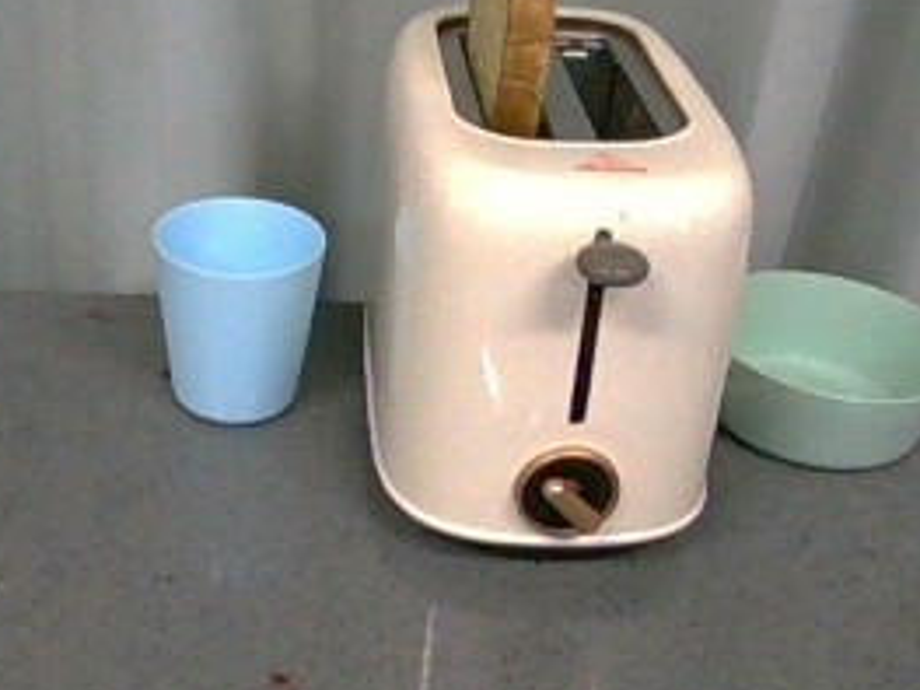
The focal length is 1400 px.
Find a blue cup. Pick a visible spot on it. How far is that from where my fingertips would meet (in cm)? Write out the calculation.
Where the fingertips would meet: pixel (404, 689), depth ≈ 10.2 cm
Blue cup: pixel (239, 260), depth ≈ 65.2 cm
Forward = object depth - fingertip depth = 65.2 - 10.2 = 55.0 cm
Right of the fingertips ≈ -2.9 cm
Down from the fingertips ≈ -8.3 cm
Straight-line distance = sqrt(forward^2 + right^2 + down^2) = sqrt(55.0^2 + (-2.9)^2 + (-8.3)^2) = 55.7 cm
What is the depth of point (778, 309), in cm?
70.2
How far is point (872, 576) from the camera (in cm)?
55.8
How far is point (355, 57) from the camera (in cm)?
70.3
